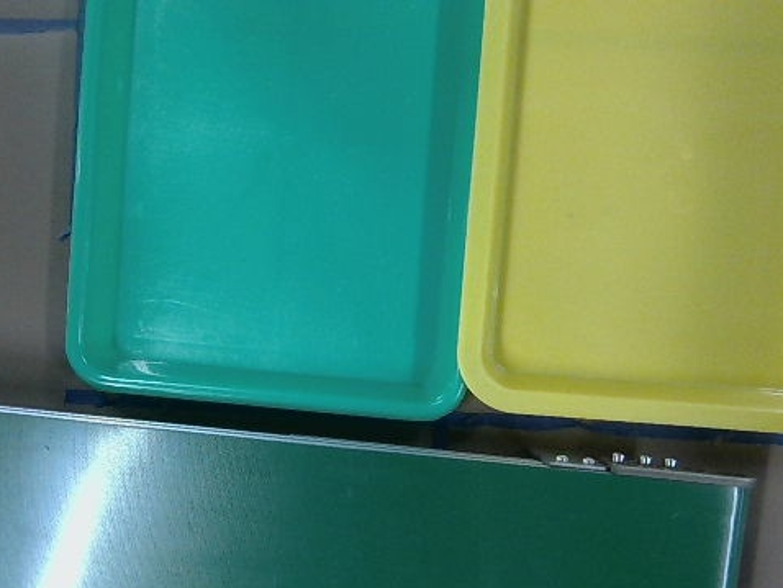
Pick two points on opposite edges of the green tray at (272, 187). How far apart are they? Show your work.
Real size ≈ 24.1 cm
Opposite edges: (76, 190), (465, 210)
Apparent size = sqrt((465 - 76)^2 + (210 - 190)^2) = 390 px
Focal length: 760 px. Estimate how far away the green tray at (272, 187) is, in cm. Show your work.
Depth = focal length * real size / apparent size = 760 * 24.1 / 390 = 47.0 cm
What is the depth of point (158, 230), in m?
0.491
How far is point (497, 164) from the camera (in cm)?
44.9
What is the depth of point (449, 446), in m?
0.492
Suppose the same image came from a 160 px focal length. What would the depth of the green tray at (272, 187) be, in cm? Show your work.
Depth = focal length * real size / apparent size = 160 * 24.1 / 390 = 9.9 cm
